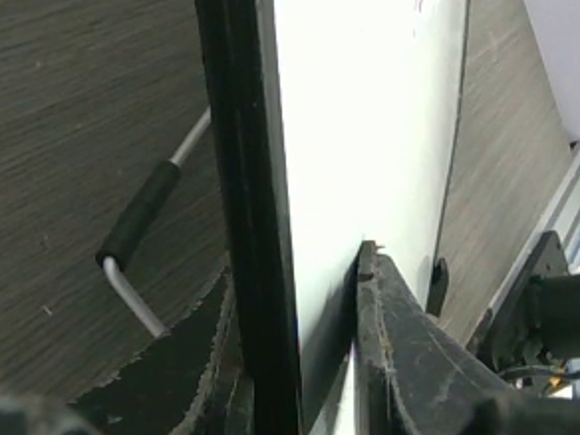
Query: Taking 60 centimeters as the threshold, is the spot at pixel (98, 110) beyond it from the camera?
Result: no
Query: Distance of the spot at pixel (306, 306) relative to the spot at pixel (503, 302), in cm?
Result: roughly 48.7 centimeters
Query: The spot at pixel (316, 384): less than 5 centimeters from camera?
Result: no
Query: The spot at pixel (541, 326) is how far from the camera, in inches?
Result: roughly 22.3 inches
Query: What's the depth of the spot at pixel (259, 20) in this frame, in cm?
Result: roughly 7.7 centimeters
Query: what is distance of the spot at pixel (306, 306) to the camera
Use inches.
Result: roughly 4.1 inches
